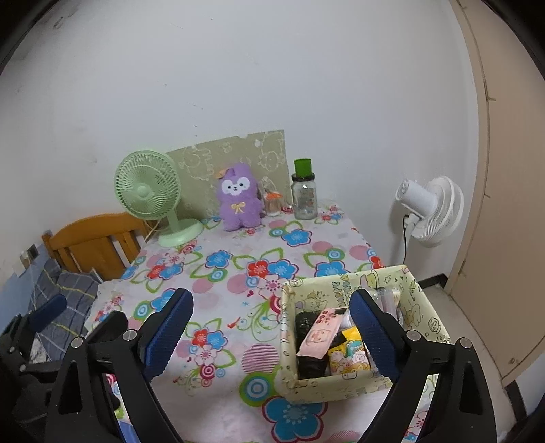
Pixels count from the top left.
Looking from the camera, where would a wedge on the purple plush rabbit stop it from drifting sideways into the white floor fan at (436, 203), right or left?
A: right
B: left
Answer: A: right
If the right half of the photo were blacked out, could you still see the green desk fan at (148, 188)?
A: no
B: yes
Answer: B: yes
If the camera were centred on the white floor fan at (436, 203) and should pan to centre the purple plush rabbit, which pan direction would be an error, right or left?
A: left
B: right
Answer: B: right
